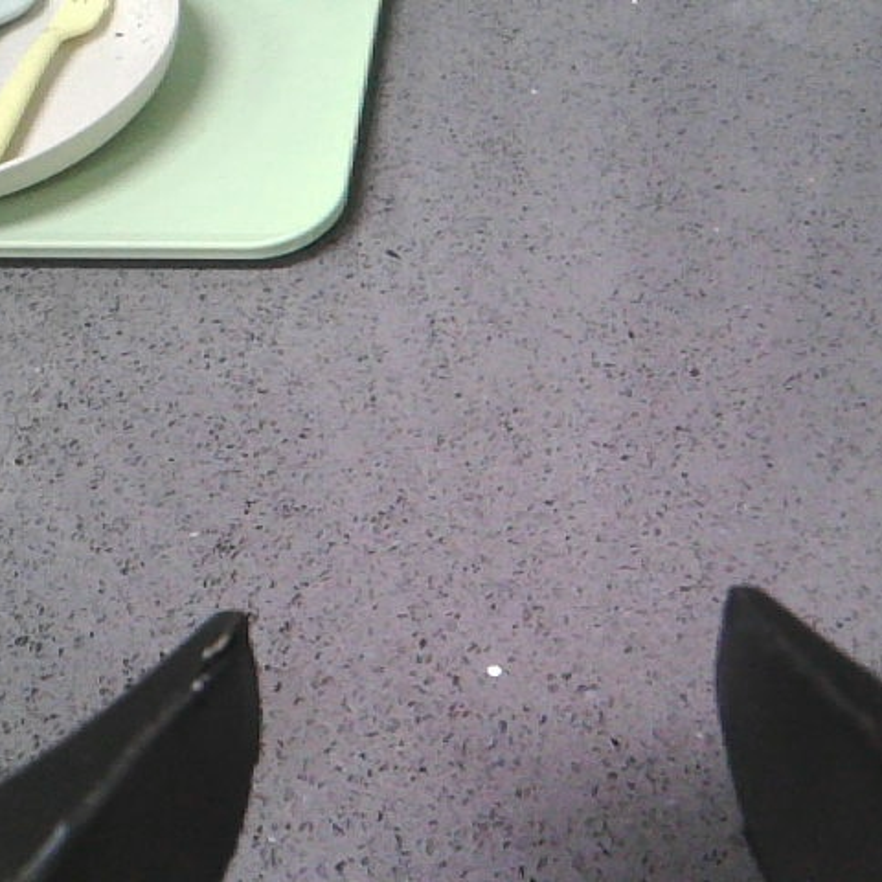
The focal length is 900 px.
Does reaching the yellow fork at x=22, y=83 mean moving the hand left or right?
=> left
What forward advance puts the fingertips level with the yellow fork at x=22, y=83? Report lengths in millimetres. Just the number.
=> 339
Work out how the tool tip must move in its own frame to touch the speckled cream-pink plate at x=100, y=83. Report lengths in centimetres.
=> left by 17.9, then up by 6.8, then forward by 34.7
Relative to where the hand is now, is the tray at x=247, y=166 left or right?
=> left
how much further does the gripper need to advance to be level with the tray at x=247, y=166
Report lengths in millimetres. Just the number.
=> 297
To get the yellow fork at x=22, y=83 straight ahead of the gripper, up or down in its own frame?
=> up
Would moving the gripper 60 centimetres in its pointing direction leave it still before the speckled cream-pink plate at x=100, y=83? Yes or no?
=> no
